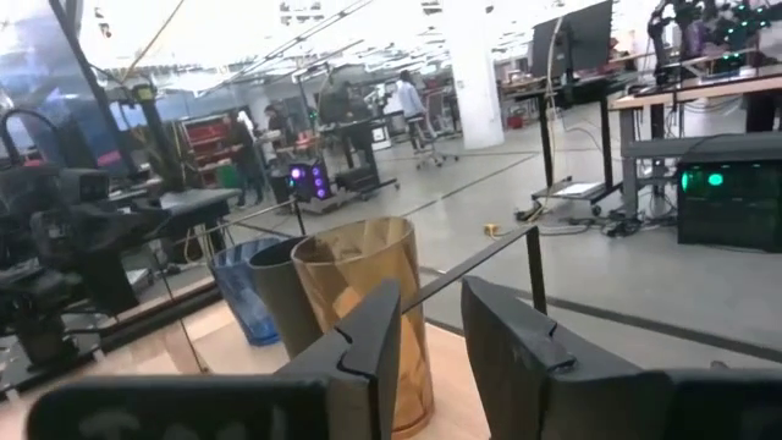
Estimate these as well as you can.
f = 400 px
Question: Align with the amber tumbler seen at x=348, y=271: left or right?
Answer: Left!

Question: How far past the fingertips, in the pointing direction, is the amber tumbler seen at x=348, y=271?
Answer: I'd say 13.3 centimeters.

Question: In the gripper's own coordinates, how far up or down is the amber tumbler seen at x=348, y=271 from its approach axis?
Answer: You'd move 6.4 centimeters down.

